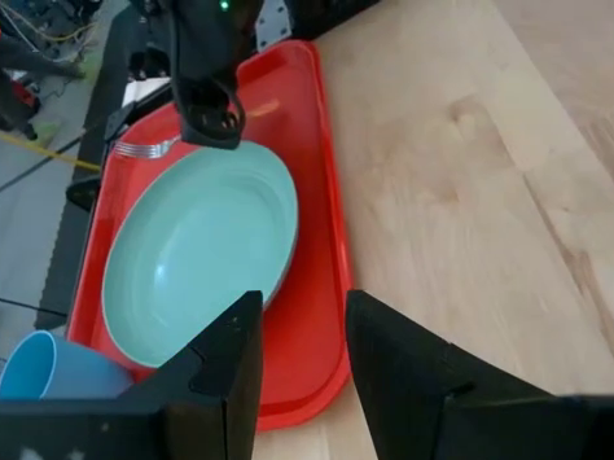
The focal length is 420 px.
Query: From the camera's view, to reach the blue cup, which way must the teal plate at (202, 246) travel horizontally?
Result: left
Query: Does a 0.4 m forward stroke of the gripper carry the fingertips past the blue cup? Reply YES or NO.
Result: YES
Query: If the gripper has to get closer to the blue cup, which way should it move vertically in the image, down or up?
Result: down
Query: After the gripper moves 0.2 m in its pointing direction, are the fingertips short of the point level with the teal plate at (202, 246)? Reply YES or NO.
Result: YES
